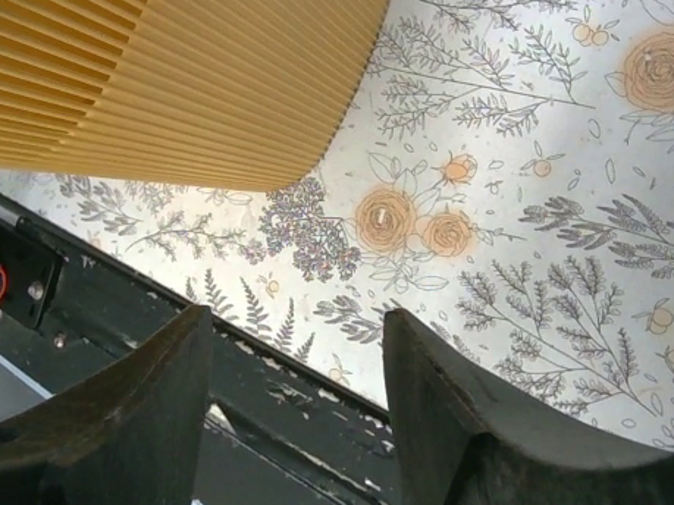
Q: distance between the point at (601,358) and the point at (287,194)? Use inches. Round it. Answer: Approximately 9 in
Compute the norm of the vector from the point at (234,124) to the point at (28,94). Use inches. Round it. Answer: Approximately 5 in
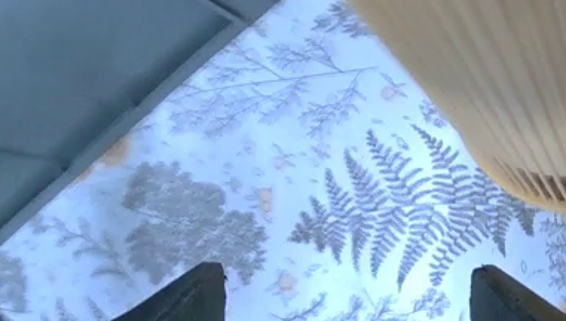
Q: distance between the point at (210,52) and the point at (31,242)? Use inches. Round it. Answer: Approximately 9 in
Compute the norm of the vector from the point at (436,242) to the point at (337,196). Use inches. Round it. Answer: Approximately 3 in
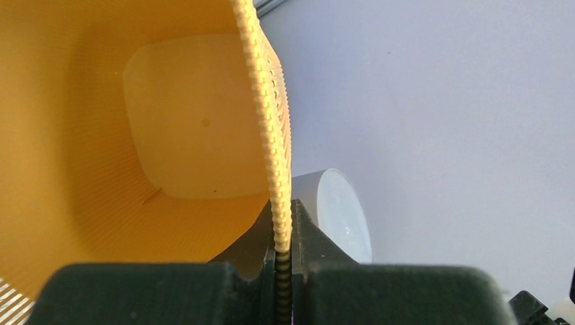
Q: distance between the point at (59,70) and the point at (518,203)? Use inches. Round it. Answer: Approximately 28 in
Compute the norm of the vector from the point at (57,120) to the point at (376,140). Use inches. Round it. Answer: Approximately 25 in
